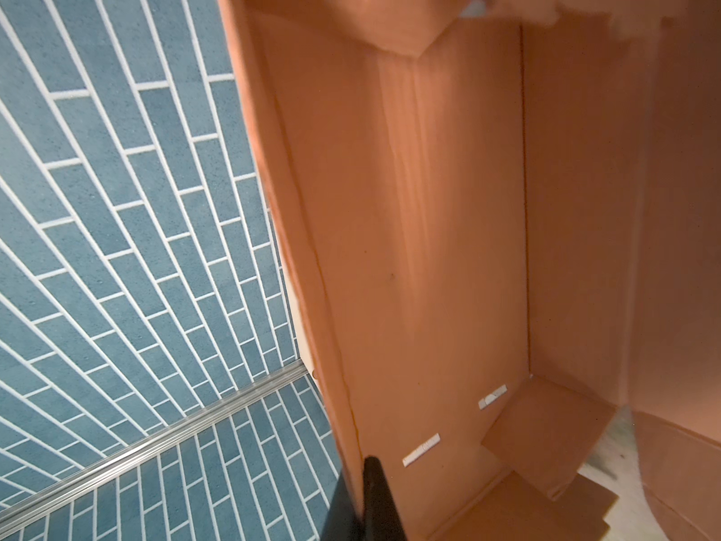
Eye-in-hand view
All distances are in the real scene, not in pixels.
A straight line from the point at (166,143) to the point at (525,125) would be 18.1 in long.
The point at (274,289) lies at a distance from the point at (174,472) of about 17.4 in.
In the real scene, the point at (536,389) and the point at (102,167) are separated by 20.6 in, point to point.
From the viewpoint of this photo, the point at (166,143) is 16.8 in away.
With the point at (536,389) set to zero depth, the point at (173,165) sits at 11.7 in.
The camera is separated from the point at (525,125) by 4.8 in.
The z-distance from the camera to the point at (274,289) is 25.9 in.
